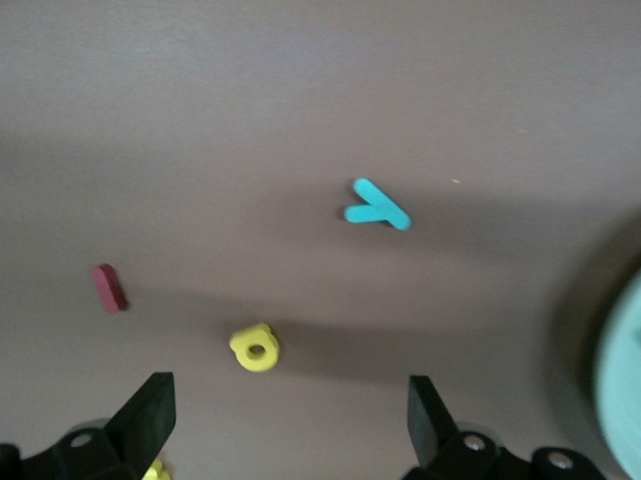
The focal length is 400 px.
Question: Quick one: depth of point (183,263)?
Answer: 226 mm from the camera.

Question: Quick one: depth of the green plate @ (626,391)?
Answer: 222 mm from the camera.

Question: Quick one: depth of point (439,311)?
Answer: 226 mm from the camera.

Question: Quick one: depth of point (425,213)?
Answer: 212 mm from the camera.

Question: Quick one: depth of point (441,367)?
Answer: 235 mm from the camera.

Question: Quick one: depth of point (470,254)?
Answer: 217 mm from the camera.

